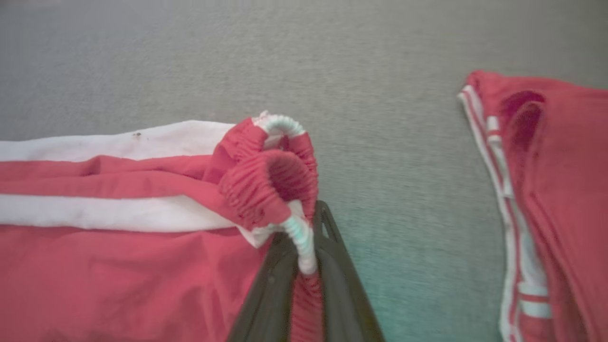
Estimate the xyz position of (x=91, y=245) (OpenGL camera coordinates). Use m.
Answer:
(-0.124, -0.033, -0.132)

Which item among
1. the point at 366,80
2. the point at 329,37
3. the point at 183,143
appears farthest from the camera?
the point at 329,37

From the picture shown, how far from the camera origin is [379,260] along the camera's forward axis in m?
0.134

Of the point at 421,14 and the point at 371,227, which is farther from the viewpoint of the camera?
the point at 421,14

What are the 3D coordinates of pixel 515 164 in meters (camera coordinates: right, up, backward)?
(0.120, 0.015, -0.128)

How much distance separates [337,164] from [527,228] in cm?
11.1

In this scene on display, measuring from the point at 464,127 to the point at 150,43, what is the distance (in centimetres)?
27.8

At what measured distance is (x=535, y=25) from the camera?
192mm

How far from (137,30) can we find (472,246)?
13.58 inches

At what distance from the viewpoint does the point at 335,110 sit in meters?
0.167

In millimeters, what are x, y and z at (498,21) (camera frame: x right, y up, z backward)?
(171, 149, -195)

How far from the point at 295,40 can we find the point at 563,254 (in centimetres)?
22.4

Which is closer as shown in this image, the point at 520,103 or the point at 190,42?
the point at 520,103

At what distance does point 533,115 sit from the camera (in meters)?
0.117

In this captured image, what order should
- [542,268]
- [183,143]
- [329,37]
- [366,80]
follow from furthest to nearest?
[329,37], [366,80], [183,143], [542,268]

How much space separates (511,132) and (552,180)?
32 mm

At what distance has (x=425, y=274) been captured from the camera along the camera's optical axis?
13.0 centimetres

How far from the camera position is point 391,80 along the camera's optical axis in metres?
0.173

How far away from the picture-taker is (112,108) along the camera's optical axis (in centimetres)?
18.9

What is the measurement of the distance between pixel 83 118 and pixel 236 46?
0.470ft

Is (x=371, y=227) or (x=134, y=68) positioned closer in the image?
(x=371, y=227)

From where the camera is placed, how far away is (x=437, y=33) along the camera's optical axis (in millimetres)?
190

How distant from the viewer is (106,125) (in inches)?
7.22
